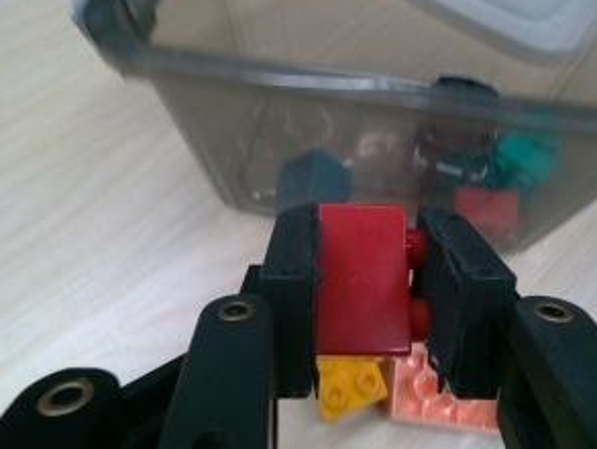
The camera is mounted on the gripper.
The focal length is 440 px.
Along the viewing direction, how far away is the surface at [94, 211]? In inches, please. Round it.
The depth is 11 inches.
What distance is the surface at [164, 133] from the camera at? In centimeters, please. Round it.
Looks like 30 centimeters.
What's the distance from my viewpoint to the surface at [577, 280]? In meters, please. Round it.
Roughly 0.24 meters from the viewpoint.
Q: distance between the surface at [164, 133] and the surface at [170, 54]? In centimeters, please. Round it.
Just about 16 centimeters.
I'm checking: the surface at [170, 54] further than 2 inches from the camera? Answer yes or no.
Yes
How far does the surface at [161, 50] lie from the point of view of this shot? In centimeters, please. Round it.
About 15 centimeters.
